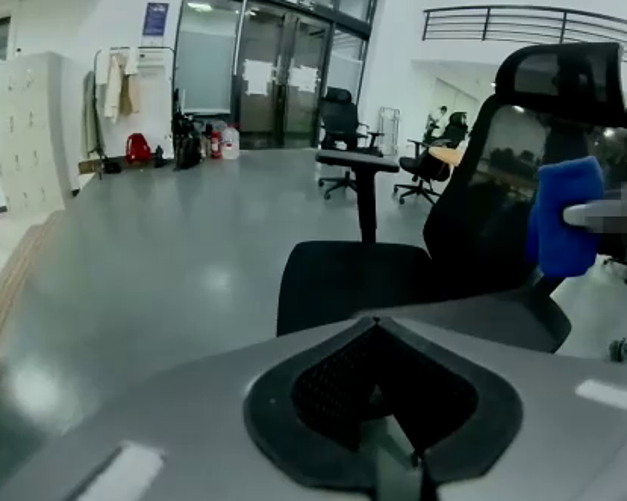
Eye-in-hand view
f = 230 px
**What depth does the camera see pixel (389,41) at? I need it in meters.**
About 3.286 m

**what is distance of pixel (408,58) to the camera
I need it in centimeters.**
About 368.1 cm

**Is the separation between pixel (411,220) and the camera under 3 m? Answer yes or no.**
Yes

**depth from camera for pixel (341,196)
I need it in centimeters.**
About 247.2 cm

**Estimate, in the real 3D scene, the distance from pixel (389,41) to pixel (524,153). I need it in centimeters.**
About 506.6 cm

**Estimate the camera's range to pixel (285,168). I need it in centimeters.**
About 313.9 cm

